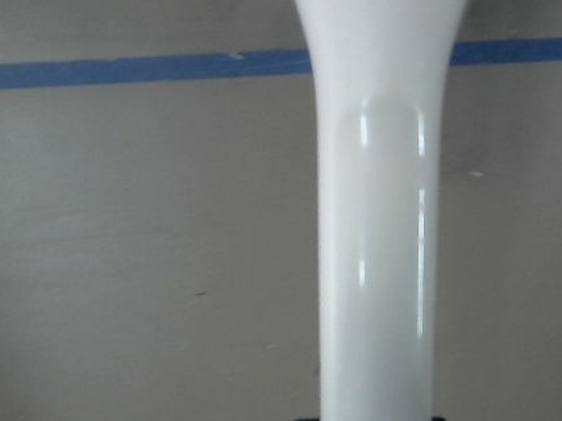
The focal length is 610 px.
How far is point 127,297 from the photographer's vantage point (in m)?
0.30

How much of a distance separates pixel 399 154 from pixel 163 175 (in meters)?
0.18

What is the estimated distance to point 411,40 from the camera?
10.9cm

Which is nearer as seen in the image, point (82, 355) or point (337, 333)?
point (337, 333)

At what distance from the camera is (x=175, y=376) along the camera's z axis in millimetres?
322

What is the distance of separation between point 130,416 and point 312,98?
19.7 cm

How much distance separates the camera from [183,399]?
329 mm

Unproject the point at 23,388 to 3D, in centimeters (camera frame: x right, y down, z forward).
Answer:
(-13.1, 9.1, 31.7)

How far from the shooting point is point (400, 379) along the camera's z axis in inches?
4.73

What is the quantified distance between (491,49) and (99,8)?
6.38 inches

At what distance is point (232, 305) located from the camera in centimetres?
30.7

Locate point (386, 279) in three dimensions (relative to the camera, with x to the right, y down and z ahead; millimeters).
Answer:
(20, 13, 116)

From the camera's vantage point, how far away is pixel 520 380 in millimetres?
345

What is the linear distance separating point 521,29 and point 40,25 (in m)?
0.20

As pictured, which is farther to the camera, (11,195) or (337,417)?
(11,195)

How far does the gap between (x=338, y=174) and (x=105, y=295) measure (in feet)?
0.69

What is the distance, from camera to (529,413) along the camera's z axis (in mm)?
357

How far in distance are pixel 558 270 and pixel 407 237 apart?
0.24 metres

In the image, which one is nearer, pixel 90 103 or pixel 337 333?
pixel 337 333

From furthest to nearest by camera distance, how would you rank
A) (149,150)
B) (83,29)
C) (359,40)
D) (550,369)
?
(550,369) → (149,150) → (83,29) → (359,40)

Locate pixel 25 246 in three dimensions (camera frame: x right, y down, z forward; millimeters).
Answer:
(-115, 17, 284)

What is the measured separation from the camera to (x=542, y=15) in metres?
0.26

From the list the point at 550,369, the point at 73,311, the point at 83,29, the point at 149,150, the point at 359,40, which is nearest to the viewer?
the point at 359,40
